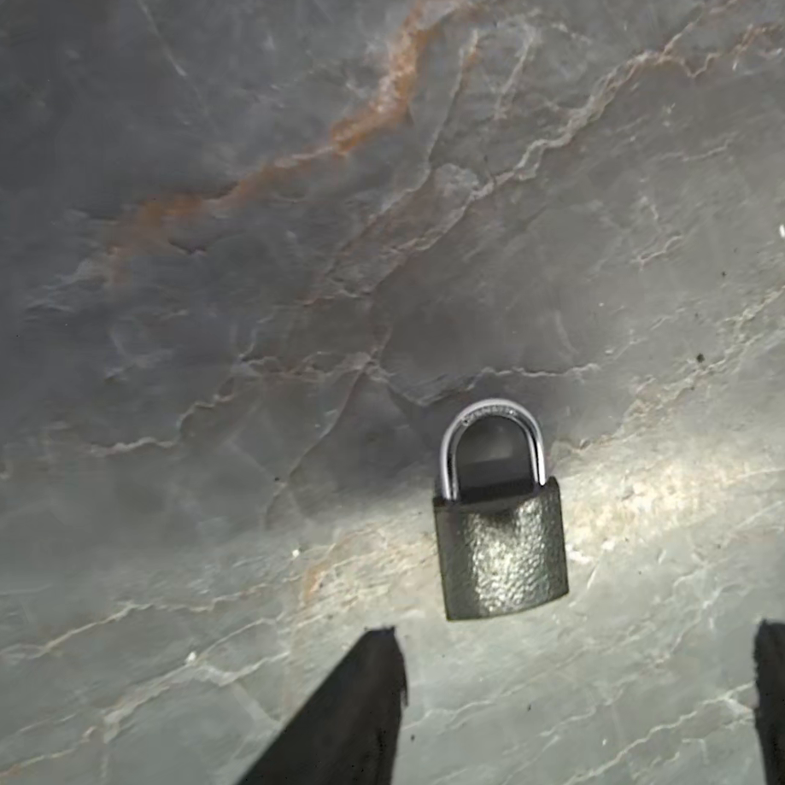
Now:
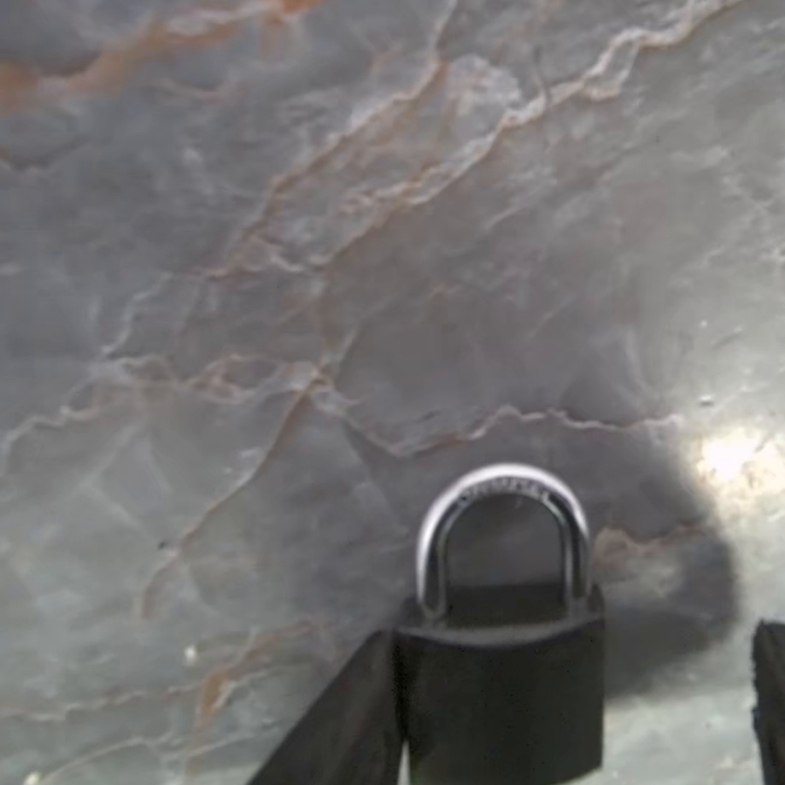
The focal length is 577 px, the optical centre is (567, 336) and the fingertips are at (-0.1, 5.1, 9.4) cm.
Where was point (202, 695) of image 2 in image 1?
[303, 583]
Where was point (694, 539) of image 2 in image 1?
[613, 443]
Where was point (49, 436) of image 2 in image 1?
[205, 414]
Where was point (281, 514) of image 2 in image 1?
[351, 451]
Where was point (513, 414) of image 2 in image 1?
[491, 372]
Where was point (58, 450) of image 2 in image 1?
[211, 423]
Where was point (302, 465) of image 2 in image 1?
[363, 417]
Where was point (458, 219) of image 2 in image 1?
[448, 257]
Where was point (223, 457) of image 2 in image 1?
[314, 417]
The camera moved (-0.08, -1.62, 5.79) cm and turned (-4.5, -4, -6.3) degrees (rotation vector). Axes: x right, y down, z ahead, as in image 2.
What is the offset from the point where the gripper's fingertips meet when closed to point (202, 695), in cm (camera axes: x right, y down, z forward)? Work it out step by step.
Match in image 1: (303, 583)
Lens distortion: small
With the camera's turn undone = (303, 583) rotated by (4.5, 4, 6.3) degrees = (335, 499)
Disparity in y = 499 - 695 = -196 px
Pixels from centre = 499 - 336 = 163 px
Depth = (focal length * move down - pixels from centre * move ahead) / disparity = (577 * (-1.62) - 163 * 5.79) / (-196) = (-934.74 - 943.77) / (-196) = -1878.51 / (-196) = 9.6 cm
Right of the camera ≈ -6.1 cm
Down from the camera ≈ 5.6 cm
From the fingertips = (right, down, depth) - fingertips = (-6.1, 5.6, 9.6) - (-0.1, 5.1, 9.4) = (-6.0, 0.5, 0.2) cm
Between the fingers? no
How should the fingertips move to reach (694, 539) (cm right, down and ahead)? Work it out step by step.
Match in image 1: (613, 443)
Lens distortion: small
With the camera's turn undone = (613, 443) rotated by (4.5, 4, 6.3) degrees = (643, 404)
Disparity in y = 404 - 539 = -135 px
Pixels from centre = 404 - 336 = 68 px
Depth = (focal length * move down - pixels from centre * move ahead) / disparity = (577 * (-1.62) - 68 * 5.79) / (-135) = (-934.74 - 393.72) / (-135) = -1328.46 / (-135) = 9.8 cm
Right of the camera ≈ 2.2 cm
Down from the camera ≈ 3.2 cm
From the fingertips = (right, down, depth) - fingertips = (2.2, 3.2, 9.8) - (-0.1, 5.1, 9.4) = (2.3, -1.9, 0.4) cm
Between the fingers? maybe
